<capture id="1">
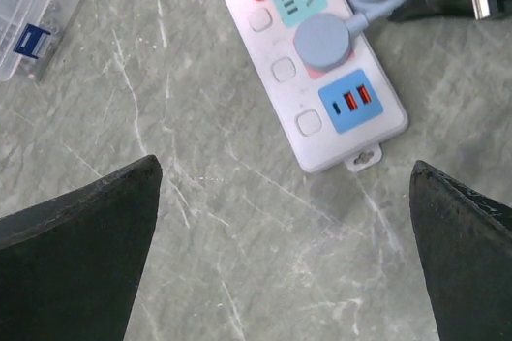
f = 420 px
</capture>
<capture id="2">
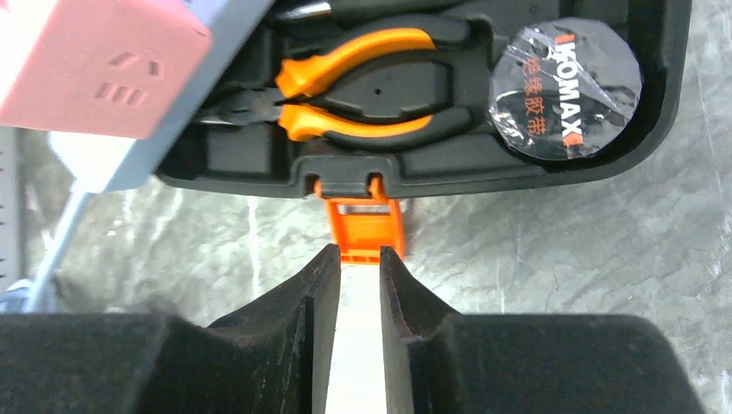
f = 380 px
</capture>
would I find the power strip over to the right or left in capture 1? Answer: right
